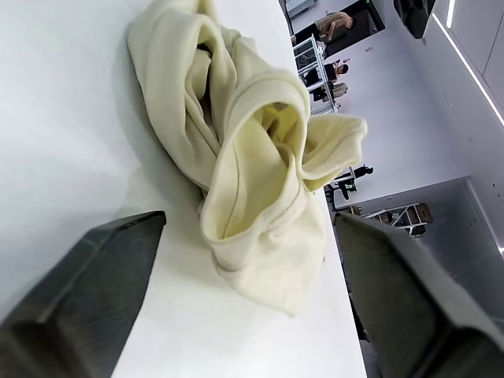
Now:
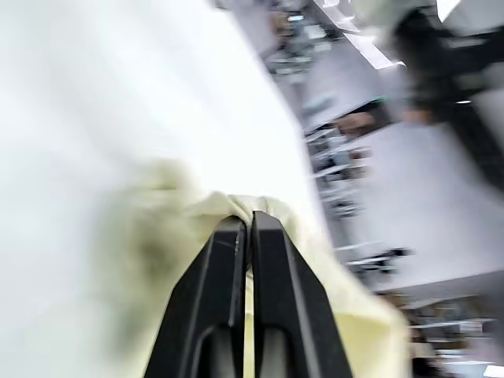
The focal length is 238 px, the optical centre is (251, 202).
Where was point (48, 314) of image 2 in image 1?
[88, 173]
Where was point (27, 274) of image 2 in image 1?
[46, 119]
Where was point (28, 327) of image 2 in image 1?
[68, 184]
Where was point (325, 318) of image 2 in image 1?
on the gripper
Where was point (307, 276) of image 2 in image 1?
on the gripper
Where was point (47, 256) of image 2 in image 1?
[65, 101]
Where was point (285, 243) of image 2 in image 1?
on the gripper
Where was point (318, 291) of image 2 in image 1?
on the gripper
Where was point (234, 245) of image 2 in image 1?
on the gripper
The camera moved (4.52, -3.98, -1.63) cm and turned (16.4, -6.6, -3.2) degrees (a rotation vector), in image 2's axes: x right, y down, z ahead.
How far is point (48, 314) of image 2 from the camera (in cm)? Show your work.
Match in image 1: (88, 173)
Lens distortion: small
With the camera's turn undone = (88, 173) rotated by (-16.4, 6.6, 3.2) degrees = (125, 234)
Parallax in y = 234 - 314 = -80 px
Pixels from centre = 234 - 202 = 32 px
Depth = (focal length * move down - pixels from centre * move ahead) / parallax = (238 * (-3.98) - 32 * (-1.63)) / (-80) = (-947.24 - (-52.16)) / (-80) = -895.08 / (-80) = 11.2 cm
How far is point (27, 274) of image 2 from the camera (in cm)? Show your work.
Match in image 1: (46, 119)
Lens distortion: small
With the camera's turn undone = (46, 119) rotated by (-16.4, 6.6, 3.2) degrees = (102, 185)
Parallax in y = 185 - 274 = -89 px
Pixels from centre = 185 - 202 = -17 px
Depth = (focal length * move down - pixels from centre * move ahead) / parallax = (238 * (-3.98) - (-17) * (-1.63)) / (-89) = (-947.24 - 27.71) / (-89) = -974.95 / (-89) = 11.0 cm
